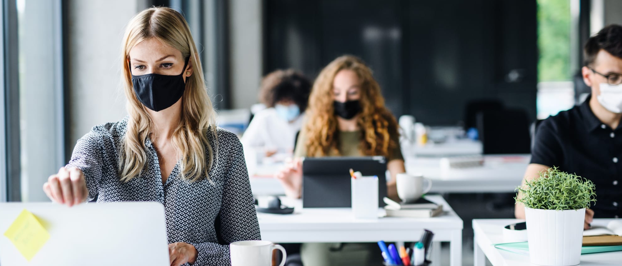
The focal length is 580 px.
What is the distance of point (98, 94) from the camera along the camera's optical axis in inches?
117

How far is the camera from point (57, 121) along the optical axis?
2.83 m

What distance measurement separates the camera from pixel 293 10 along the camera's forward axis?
25.3 feet

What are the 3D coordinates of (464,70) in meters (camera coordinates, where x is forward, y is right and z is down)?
(7.49, 2.00, -0.81)

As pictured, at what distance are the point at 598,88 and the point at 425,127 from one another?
5.12 meters

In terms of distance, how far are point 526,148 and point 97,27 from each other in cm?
324

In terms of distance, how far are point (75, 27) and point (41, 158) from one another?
0.70 m

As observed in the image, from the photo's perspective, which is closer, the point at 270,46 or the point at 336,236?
the point at 336,236

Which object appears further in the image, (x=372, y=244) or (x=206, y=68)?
(x=206, y=68)

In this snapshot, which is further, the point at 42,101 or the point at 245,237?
the point at 42,101

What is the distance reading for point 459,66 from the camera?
7.49 meters

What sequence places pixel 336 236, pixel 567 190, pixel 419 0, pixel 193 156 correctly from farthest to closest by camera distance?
pixel 419 0, pixel 336 236, pixel 193 156, pixel 567 190

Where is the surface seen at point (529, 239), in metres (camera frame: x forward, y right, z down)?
(1.31, 0.50, 0.24)

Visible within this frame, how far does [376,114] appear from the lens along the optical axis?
2.68m

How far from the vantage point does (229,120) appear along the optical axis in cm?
581

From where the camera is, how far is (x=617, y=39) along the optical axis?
202cm

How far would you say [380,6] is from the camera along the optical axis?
7612 millimetres

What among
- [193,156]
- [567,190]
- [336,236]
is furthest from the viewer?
[336,236]

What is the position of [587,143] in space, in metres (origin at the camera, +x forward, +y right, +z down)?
(2.13, 1.03, 0.04)

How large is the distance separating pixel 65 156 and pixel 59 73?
0.41 m

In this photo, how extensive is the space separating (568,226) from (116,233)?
3.08 ft

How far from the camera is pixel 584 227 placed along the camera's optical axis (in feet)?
5.35

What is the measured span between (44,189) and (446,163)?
8.02ft
